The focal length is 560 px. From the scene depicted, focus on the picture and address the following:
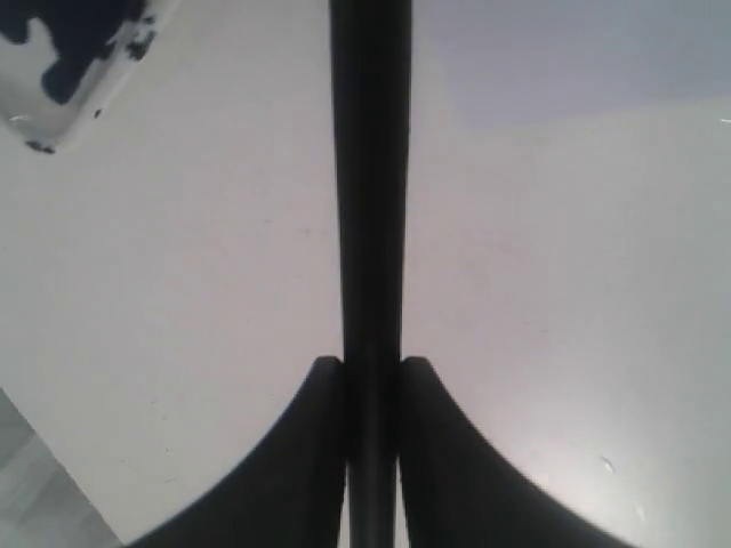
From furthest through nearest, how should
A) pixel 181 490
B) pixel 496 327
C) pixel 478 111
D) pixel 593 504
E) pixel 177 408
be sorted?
pixel 181 490 > pixel 177 408 > pixel 593 504 > pixel 496 327 > pixel 478 111

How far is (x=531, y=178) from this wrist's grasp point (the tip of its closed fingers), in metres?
0.108

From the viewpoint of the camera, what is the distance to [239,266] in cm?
27.9

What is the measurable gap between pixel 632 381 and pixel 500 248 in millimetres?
78

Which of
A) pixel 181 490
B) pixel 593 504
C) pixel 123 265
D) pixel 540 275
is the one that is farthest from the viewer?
pixel 181 490

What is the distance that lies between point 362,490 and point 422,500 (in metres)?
0.032

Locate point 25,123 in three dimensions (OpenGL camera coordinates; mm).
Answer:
(-154, 57, -259)

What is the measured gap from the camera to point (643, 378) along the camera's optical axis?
224 mm

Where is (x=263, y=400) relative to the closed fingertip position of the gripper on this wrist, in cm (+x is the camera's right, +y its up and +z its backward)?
(-6.3, -6.0, -22.2)

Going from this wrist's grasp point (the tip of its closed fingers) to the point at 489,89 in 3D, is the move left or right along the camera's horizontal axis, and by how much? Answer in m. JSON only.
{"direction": "right", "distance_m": 0.038}

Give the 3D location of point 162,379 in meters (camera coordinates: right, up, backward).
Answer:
(-0.133, -0.087, -0.375)

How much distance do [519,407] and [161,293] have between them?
199 millimetres

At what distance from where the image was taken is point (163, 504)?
50.9 centimetres

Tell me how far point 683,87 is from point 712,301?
7.8 cm

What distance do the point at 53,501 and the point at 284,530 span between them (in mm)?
705

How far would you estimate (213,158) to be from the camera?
0.797ft

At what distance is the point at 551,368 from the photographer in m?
0.239

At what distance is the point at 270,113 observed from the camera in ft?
0.715

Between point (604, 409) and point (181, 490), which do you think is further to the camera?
point (181, 490)

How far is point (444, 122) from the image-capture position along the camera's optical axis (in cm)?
19.3

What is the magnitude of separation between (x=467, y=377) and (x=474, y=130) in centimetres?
12.4

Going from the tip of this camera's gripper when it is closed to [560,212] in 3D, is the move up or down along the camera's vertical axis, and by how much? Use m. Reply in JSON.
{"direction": "up", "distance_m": 0.044}

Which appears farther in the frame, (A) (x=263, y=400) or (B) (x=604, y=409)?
(A) (x=263, y=400)

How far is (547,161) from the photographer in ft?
0.614

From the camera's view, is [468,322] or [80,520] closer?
[468,322]

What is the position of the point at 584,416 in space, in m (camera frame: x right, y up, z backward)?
(0.096, -0.073, -0.247)

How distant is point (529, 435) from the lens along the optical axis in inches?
10.55
